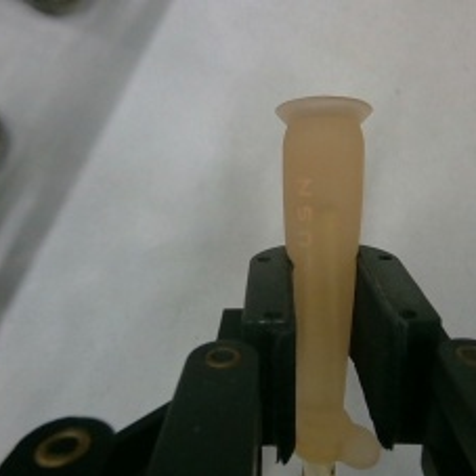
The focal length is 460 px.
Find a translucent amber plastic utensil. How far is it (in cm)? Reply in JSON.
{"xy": [323, 135], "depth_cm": 7.8}
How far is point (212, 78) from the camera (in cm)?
13.7
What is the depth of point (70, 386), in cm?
12.3
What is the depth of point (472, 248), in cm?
13.4
